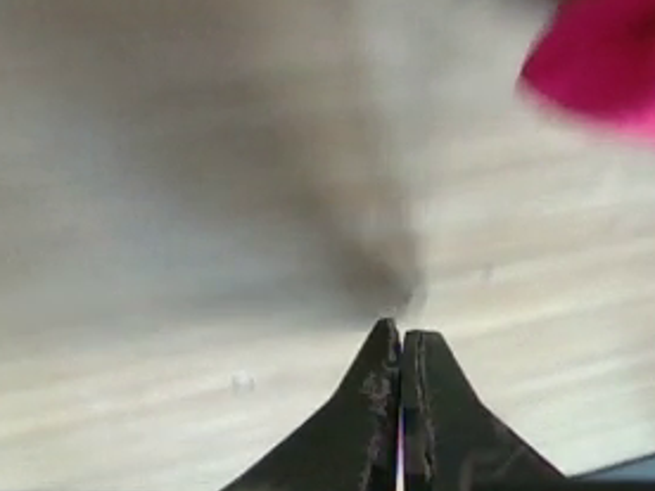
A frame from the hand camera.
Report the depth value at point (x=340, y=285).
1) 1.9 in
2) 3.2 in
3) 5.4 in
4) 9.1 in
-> 3)
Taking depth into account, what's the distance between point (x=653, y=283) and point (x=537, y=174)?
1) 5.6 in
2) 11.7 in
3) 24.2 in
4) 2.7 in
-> 4)
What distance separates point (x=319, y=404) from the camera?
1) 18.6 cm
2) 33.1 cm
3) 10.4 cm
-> 1)
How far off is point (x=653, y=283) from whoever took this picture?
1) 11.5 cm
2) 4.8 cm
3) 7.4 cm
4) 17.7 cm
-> 4)
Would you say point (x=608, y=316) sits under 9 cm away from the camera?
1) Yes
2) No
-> 2)
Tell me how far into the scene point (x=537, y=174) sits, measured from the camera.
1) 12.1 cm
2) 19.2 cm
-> 1)
